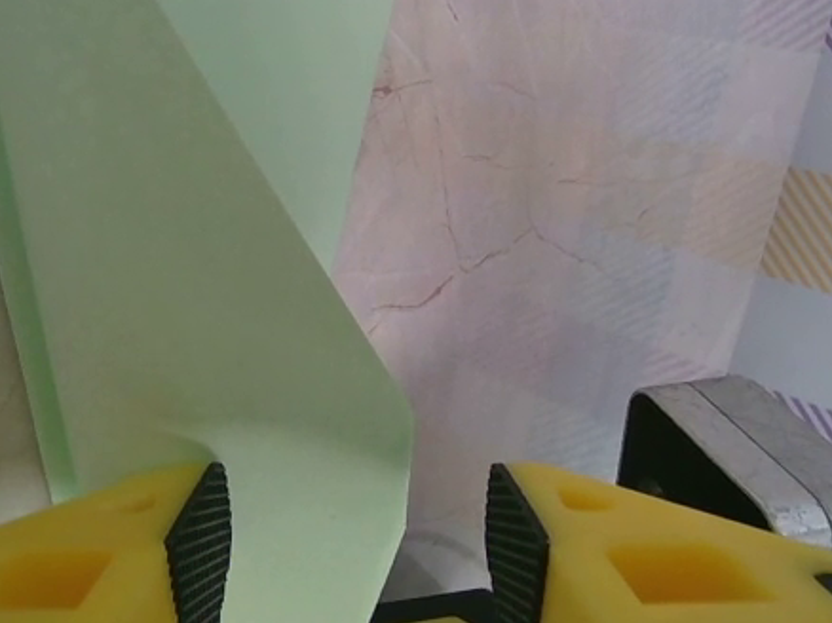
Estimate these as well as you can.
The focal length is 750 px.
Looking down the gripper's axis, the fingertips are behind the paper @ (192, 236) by 1.5 cm.
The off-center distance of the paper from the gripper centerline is 2.0 cm left.
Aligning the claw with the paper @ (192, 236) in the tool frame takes 2.0 cm left and 3.0 cm up.
